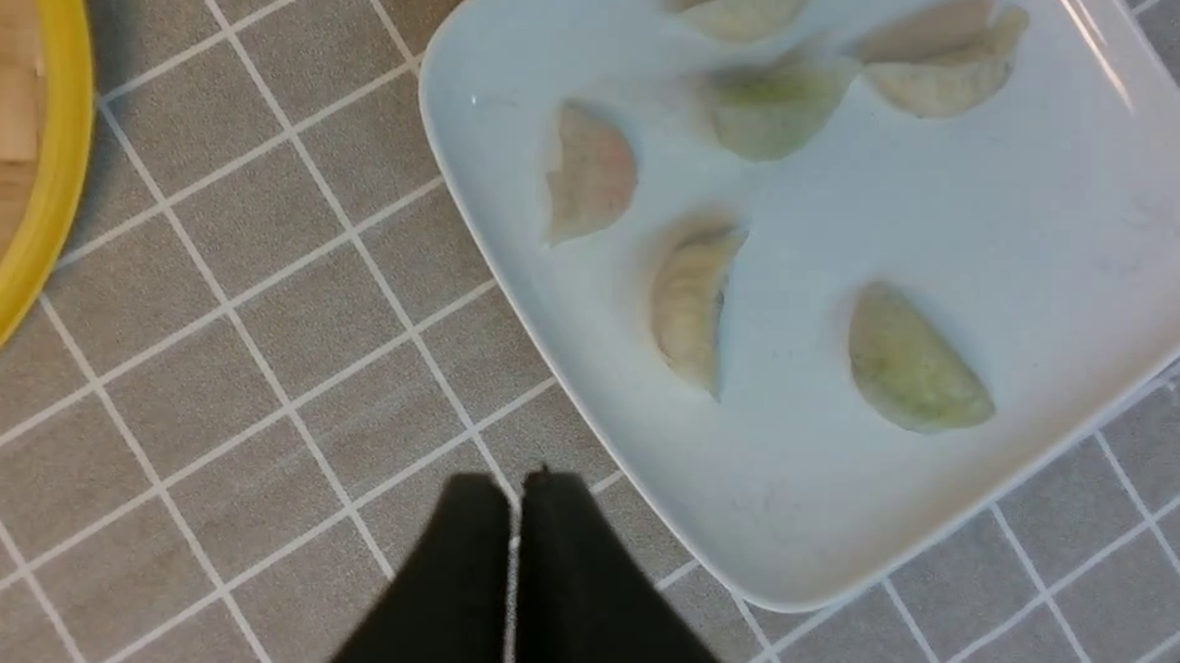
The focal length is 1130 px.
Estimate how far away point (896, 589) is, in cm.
39.7
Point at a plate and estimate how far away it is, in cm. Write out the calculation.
Position in the image: (1048, 211)
Opposite edges: (547, 359), (1121, 3)
Apparent size = sqrt((1121 - 547)^2 + (359 - 3)^2) = 675 px
Actual size: about 23.6 cm
Distance = focal length * actual size / apparent size = 1130 * 23.6 / 675 = 39.5 cm
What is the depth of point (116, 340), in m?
0.368
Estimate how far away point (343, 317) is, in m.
0.378
